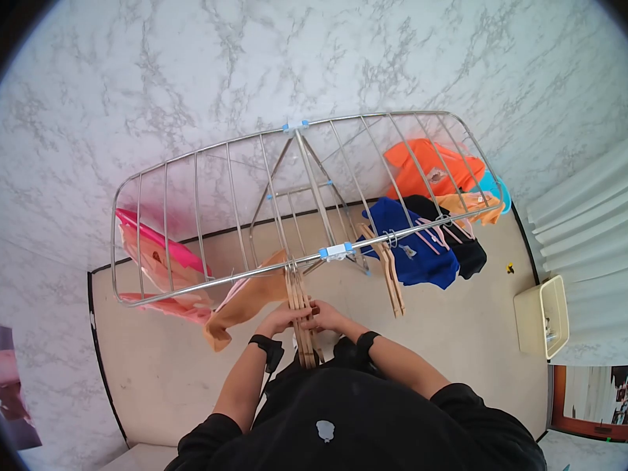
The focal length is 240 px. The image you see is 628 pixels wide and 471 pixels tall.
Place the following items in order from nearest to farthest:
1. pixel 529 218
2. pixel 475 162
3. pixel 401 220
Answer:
1. pixel 401 220
2. pixel 475 162
3. pixel 529 218

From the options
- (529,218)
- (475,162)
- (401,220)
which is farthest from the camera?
(529,218)

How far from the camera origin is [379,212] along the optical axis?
846 mm

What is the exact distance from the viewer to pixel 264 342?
488mm

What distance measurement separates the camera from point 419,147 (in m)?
0.976

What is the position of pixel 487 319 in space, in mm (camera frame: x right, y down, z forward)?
(1401, 657, 1494)

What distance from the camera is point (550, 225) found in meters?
1.273

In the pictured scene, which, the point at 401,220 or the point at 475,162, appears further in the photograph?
the point at 475,162

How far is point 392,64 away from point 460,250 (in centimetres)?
76.6

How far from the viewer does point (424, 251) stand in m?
0.894

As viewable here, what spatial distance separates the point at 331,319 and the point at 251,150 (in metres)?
0.693

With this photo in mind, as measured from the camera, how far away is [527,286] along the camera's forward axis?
5.157 ft

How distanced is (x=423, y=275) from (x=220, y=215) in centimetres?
108.7

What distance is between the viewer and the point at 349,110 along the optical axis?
791mm

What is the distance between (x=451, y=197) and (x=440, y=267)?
294 mm

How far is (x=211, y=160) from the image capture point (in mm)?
867

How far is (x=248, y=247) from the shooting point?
1.472 meters

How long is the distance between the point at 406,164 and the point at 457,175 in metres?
0.298

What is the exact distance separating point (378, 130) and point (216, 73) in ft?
2.234

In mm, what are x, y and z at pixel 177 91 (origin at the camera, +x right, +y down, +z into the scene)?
(-394, -421, 521)

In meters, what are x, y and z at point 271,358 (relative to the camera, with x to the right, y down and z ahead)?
(-0.101, 0.275, 0.492)

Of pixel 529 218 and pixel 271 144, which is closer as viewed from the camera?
pixel 271 144
